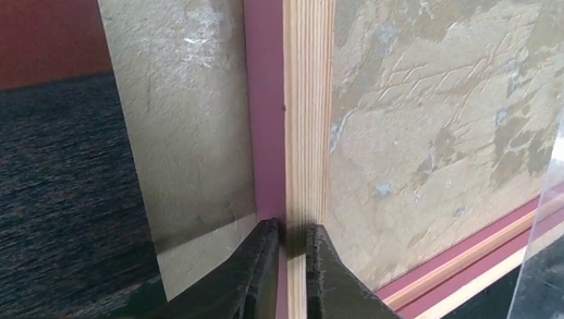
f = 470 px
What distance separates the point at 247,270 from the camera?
roughly 4.0 in
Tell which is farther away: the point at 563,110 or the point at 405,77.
the point at 563,110
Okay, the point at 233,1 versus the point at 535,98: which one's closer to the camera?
the point at 233,1
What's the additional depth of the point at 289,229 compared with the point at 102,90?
roughly 1.2 in
